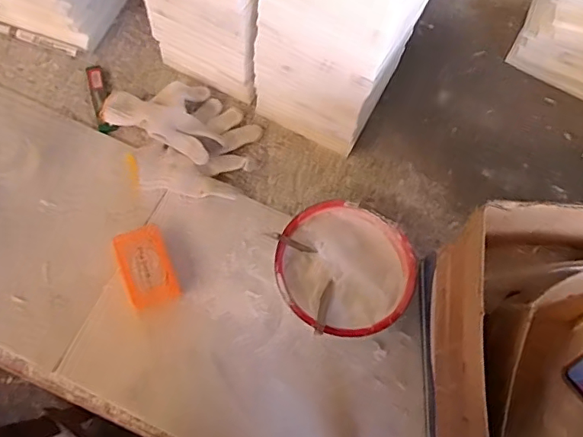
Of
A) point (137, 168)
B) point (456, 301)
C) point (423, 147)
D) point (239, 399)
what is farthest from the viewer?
point (423, 147)

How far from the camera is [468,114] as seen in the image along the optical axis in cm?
78.9

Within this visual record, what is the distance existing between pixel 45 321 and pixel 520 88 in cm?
76.2

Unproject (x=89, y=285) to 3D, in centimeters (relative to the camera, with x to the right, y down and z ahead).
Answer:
(-25.6, 8.4, 64.0)

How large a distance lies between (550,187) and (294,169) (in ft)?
1.22

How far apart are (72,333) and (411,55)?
2.105ft

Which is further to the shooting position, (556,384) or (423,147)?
(423,147)

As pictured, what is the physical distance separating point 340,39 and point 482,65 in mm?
374

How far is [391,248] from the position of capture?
637 mm

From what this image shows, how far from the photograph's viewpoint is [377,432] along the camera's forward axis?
1.972 ft

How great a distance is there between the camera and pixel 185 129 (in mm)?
710

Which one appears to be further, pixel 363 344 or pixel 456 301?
pixel 363 344

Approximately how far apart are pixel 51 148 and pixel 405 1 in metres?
0.52

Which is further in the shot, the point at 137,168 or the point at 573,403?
the point at 137,168

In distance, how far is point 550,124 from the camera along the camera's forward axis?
0.79 meters

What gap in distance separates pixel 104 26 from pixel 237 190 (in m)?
0.35

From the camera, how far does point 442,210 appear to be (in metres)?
0.72

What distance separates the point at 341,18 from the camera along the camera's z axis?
515 millimetres

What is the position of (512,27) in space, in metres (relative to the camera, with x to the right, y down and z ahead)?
(0.362, -0.314, 0.853)

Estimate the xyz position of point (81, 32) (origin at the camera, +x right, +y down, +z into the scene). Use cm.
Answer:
(-31.4, -27.7, 75.3)

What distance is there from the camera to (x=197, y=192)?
686mm

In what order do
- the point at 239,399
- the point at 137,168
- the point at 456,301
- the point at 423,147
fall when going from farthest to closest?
the point at 423,147, the point at 137,168, the point at 239,399, the point at 456,301

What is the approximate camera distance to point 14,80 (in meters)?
0.76
